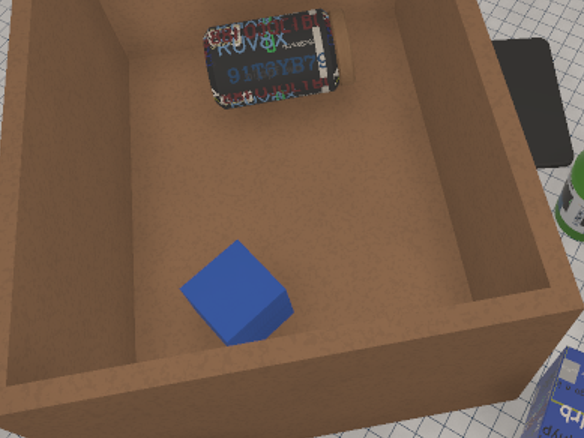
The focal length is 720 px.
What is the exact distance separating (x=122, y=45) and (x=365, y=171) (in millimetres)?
273

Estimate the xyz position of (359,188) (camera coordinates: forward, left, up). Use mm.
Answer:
(639, -60, 28)

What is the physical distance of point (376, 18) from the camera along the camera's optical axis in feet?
2.35

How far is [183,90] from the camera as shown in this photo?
0.71 metres

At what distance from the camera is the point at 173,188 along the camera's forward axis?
26.03 inches

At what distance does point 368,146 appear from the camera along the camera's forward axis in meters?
0.66

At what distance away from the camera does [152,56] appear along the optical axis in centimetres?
72.9

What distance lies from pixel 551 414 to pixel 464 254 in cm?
16.2

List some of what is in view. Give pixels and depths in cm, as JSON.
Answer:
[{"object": "jar", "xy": [278, 57], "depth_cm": 62.5}, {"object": "cube", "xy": [237, 297], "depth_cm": 54.9}]

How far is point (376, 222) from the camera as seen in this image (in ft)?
2.05

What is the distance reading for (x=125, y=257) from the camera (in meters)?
0.61

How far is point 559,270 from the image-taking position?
0.36 m

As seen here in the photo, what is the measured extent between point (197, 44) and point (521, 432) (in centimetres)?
46.2

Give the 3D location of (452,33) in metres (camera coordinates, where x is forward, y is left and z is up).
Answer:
(0.471, -0.108, 0.124)
